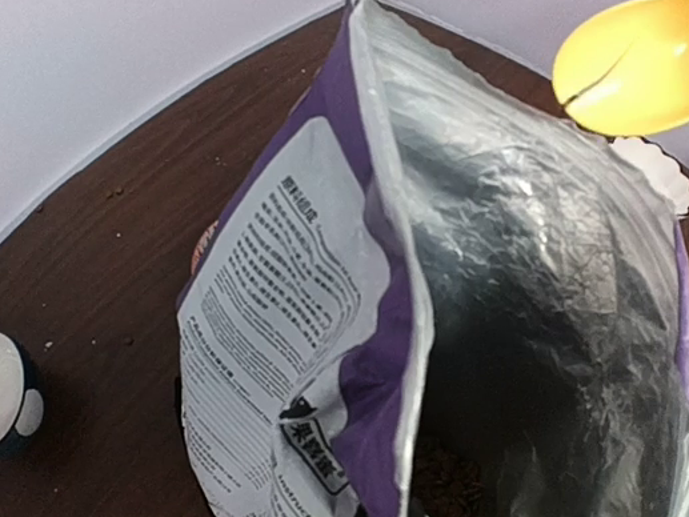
Operator: Taking depth into account, what's the distance between the point at (649,121) and the point at (72,215)?
Robot: 54.6cm.
Operator: Does the point at (475,25) sit beyond the 100cm mark from the camera? (yes/no)
Robot: No.
Operator: Checking: how far is the point at (3,217) from my camera right now?
Robot: 45.4cm.
